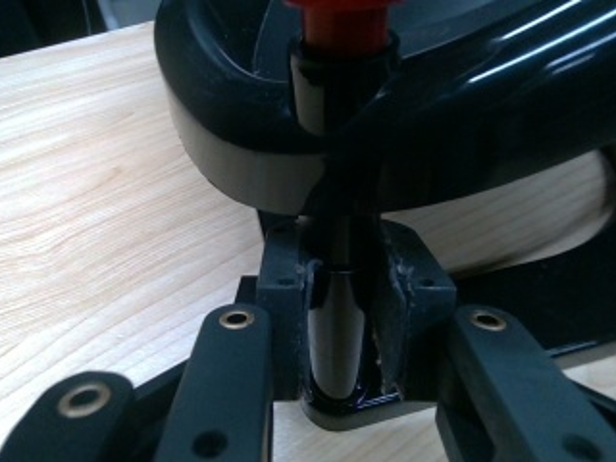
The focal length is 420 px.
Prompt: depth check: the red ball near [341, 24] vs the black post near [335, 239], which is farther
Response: The black post.

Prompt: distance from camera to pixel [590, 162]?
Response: 22.9 cm.

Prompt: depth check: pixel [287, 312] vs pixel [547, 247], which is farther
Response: Pixel [547, 247].

